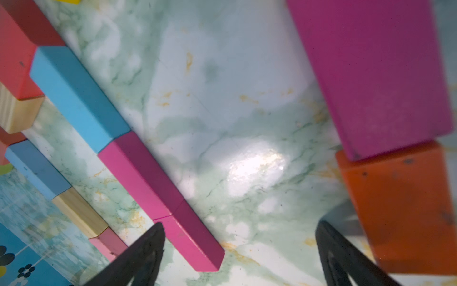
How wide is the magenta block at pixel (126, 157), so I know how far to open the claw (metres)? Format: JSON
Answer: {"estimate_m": 0.031}
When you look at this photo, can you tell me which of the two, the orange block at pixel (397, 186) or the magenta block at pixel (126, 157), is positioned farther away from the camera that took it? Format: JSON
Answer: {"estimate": "magenta block"}
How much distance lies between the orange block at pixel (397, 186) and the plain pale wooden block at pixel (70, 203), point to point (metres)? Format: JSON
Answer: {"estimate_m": 0.275}
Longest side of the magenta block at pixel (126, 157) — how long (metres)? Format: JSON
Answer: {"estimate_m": 0.059}
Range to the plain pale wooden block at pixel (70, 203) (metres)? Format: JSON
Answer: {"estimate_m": 0.177}
